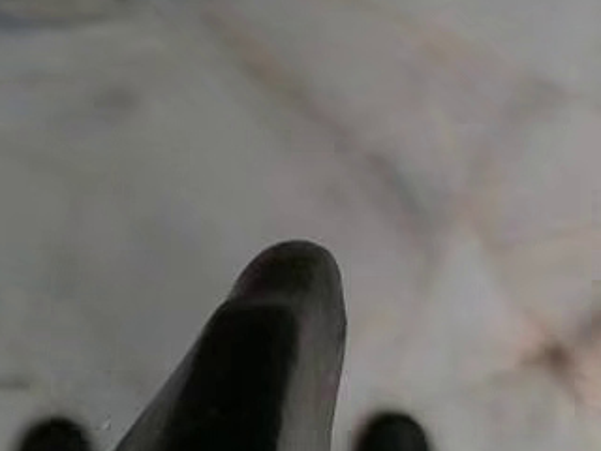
The distance from the camera to the surface at (352, 17) is 73.8 cm.
Measured from the camera, the surface at (64, 44) is 81.1 cm away.
By my estimate, the surface at (468, 147) is 67.1 cm from the camera.
From the viewpoint of this photo, the surface at (566, 311) is 63.1 cm away.
Straight-line distance, the surface at (566, 311) to the surface at (307, 139): 27.9 cm.
